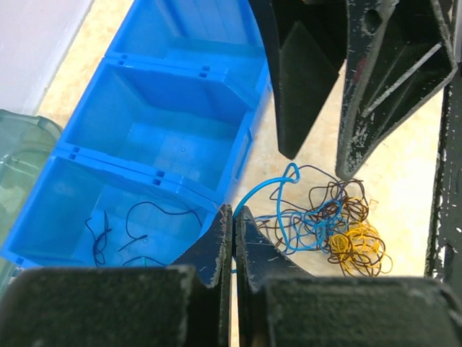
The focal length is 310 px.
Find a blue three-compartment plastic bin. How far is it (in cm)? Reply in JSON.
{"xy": [137, 181], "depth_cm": 37.4}
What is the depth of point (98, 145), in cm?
47.9
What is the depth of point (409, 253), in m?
0.379
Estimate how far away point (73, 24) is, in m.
0.679
